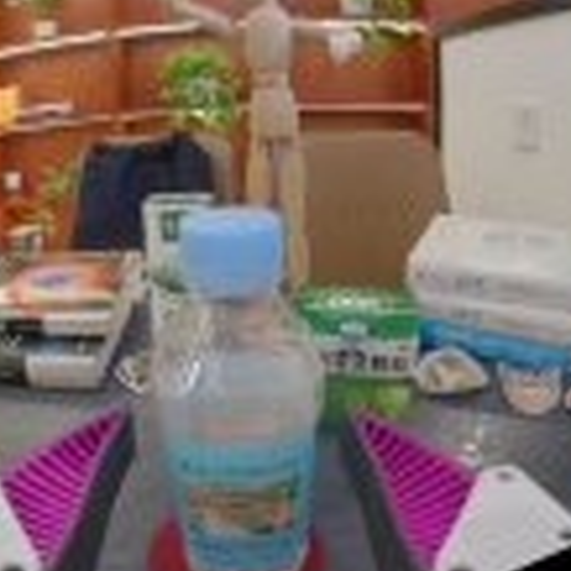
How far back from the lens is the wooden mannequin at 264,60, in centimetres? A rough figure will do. Its depth is about 30 cm.
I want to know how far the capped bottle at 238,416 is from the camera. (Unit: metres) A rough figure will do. That's 0.13 m.
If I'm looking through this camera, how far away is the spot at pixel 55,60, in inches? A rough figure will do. The spot at pixel 55,60 sits about 78 in away.
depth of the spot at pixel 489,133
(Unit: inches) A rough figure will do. Looks like 37 in.
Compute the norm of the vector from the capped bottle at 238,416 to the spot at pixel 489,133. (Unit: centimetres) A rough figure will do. Estimated: 103 cm.
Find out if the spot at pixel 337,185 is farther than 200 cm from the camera no
